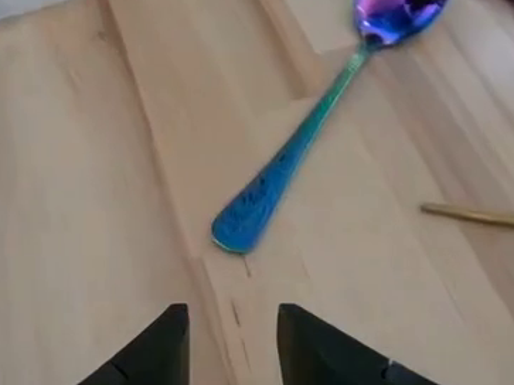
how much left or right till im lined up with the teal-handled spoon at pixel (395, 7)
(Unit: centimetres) right 8.9
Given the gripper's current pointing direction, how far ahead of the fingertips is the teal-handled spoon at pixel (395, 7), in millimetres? 161
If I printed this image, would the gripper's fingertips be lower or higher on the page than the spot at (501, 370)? higher
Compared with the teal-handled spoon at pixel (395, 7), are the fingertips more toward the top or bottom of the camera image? bottom
